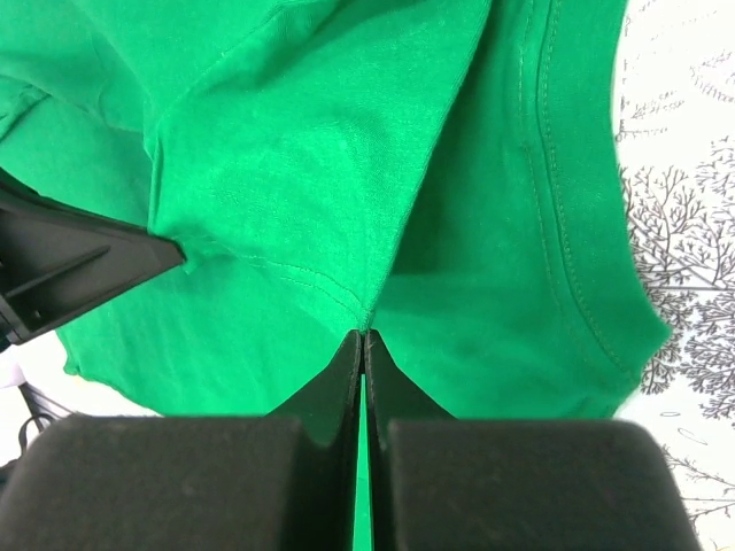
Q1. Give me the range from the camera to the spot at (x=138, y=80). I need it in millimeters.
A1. around 255 millimeters

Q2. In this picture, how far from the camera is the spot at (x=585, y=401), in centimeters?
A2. around 16.8 centimeters

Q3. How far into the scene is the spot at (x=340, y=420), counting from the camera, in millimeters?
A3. around 77 millimeters

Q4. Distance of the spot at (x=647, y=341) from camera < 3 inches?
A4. no

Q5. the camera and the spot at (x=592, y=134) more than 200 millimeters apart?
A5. no

